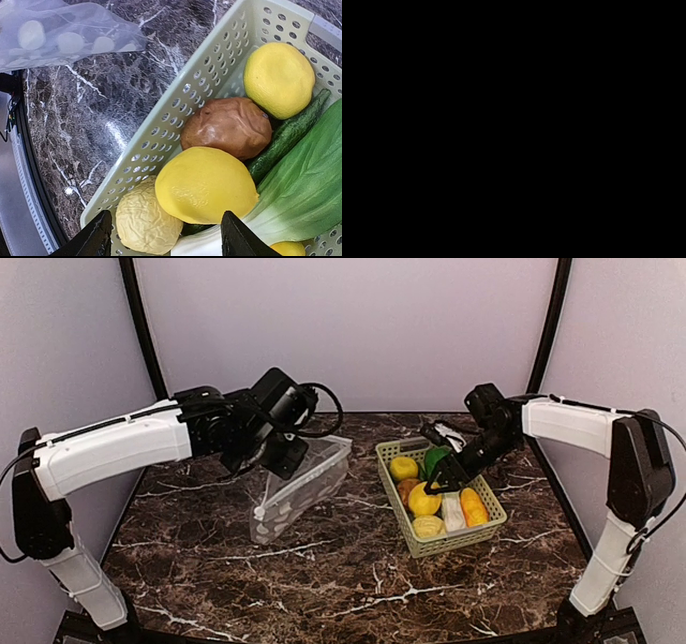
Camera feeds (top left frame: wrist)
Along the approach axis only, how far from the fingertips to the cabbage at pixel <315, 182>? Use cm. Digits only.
0.9
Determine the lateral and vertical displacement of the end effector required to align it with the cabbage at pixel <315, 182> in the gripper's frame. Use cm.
10.7 right / 1.0 up
